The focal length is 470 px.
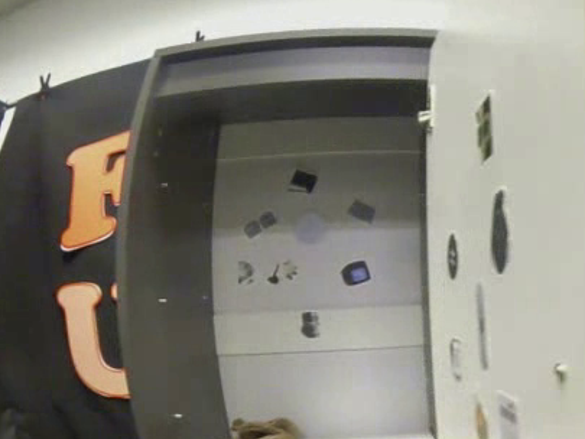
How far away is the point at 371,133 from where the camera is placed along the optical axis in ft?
2.693

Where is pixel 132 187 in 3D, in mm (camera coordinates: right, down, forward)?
(-188, -51, 524)

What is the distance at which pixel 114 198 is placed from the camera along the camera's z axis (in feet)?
3.639

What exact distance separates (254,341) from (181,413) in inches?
8.47

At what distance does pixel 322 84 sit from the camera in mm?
563

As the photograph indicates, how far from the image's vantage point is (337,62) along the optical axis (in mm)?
549

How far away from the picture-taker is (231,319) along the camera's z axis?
0.767 metres

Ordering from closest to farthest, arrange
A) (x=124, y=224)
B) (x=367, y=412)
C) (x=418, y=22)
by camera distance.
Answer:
(x=124, y=224) < (x=367, y=412) < (x=418, y=22)

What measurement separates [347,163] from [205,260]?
295 mm

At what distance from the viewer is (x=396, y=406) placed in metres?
0.694

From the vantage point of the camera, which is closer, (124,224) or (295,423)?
(124,224)

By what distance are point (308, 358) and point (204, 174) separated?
0.381 meters

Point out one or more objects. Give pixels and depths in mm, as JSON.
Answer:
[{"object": "grey shoe cabinet", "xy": [166, 266], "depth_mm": 613}]

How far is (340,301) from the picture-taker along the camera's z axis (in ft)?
2.454

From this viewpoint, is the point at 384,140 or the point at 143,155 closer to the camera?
the point at 143,155

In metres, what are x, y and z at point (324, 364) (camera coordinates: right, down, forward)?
(0.043, 0.261, 0.725)

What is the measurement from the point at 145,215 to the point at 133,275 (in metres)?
0.082

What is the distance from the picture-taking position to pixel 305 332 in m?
0.742
